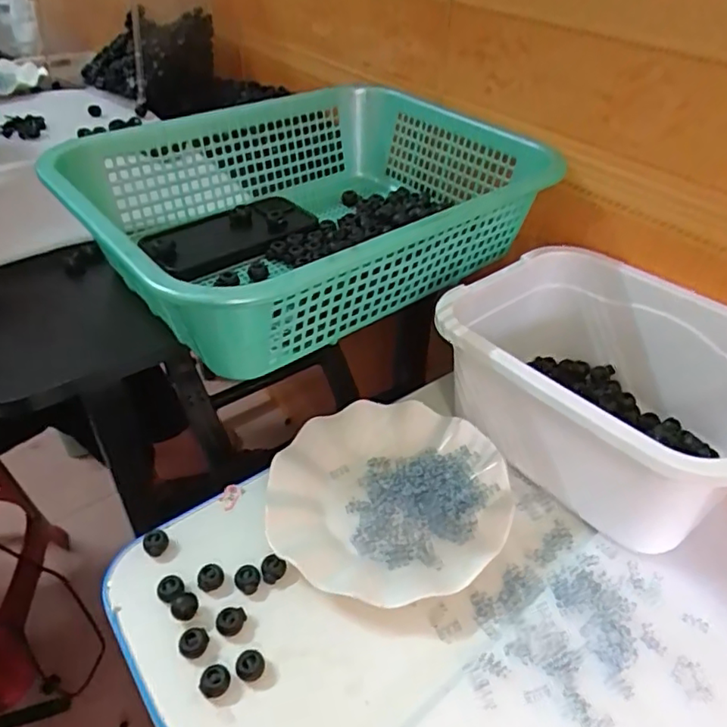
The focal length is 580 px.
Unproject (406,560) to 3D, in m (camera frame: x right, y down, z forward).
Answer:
(0.031, 0.143, 0.418)

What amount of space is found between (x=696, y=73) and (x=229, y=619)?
515 millimetres

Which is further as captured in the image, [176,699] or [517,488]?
[517,488]

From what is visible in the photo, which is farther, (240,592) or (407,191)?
(407,191)

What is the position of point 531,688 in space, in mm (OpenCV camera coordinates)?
(103, 198, 353)

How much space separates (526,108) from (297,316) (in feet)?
1.11

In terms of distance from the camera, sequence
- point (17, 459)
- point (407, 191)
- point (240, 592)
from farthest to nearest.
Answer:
point (17, 459), point (407, 191), point (240, 592)

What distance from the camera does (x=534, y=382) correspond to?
0.41 m

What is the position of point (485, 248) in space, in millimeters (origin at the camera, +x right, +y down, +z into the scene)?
(110, -104, 521)

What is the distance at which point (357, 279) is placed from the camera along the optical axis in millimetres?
420

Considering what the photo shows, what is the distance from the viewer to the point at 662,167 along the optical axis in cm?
47.9

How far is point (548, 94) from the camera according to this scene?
533mm

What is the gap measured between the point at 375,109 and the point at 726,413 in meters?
0.47

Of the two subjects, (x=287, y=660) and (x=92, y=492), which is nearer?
(x=287, y=660)

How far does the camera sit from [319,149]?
2.193 ft

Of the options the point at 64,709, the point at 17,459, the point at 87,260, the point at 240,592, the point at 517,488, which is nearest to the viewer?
the point at 240,592

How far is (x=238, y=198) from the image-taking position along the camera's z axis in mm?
623

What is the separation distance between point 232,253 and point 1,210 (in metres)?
0.31

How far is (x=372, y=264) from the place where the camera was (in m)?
0.41

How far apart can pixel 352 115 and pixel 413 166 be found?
0.09m

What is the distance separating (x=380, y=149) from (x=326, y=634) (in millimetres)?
528

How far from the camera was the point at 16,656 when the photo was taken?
35.30 inches

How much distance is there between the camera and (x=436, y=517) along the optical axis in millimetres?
440
